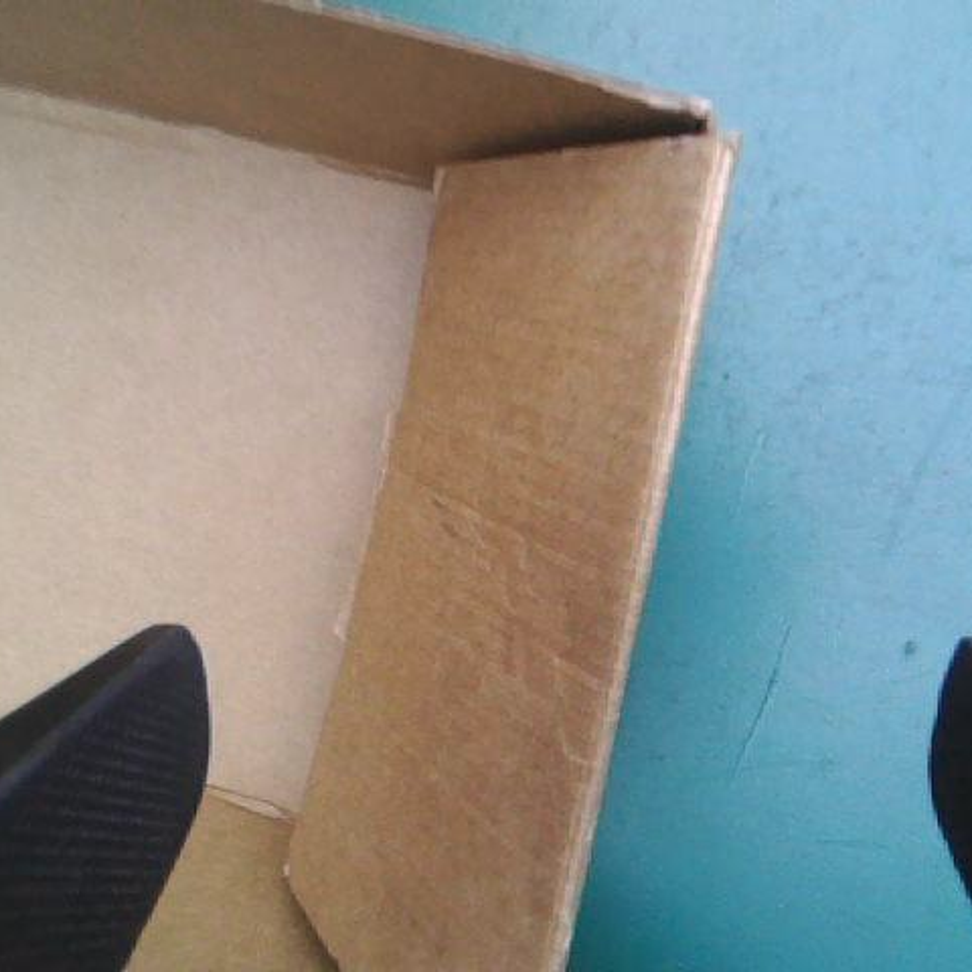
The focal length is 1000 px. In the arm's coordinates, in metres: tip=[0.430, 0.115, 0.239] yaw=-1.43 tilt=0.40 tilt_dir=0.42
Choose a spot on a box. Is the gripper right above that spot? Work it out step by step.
Box: pixel (310, 304)
Going straight down, the gripper lands at: (600, 636)
Error right in the image ≈ -0.091 m
Error up in the image ≈ 0.071 m
Image right, in the arm's axes = (cos(yaw), sin(yaw)) = (cos(-1.43), sin(-1.43)) = (0.140, -0.990)
Image up, in the arm's axes = (-sin(yaw), cos(yaw)) = (0.990, 0.140)
Move = error right × image right + error up × image up = -0.091 × (0.140, -0.990) + 0.071 × (0.990, 0.140) = (0.058, 0.100) m
New position = tip + move = (0.430, 0.115) + (0.058, 0.100) = (0.488, 0.215) m
Length of the move = √(0.058² + 0.100²) = 0.116 m
Lined up (within 0.02 m)? 0.116 ≥ 0.02, so no
